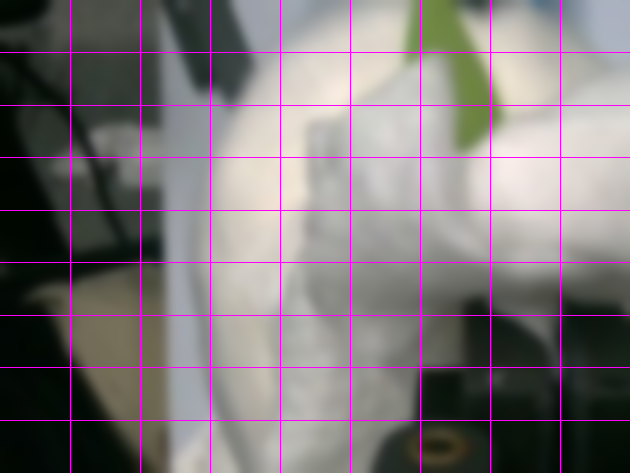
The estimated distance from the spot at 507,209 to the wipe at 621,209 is 0.013 m.
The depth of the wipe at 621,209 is 0.077 m.
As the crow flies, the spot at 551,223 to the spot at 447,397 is 0.024 m.
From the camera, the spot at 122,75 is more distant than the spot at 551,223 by 1.406 m.
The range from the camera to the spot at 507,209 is 0.080 m.
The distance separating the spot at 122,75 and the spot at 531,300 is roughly 1.480 m.
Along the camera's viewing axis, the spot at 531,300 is 0.088 m out.
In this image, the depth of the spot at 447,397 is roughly 0.085 m.
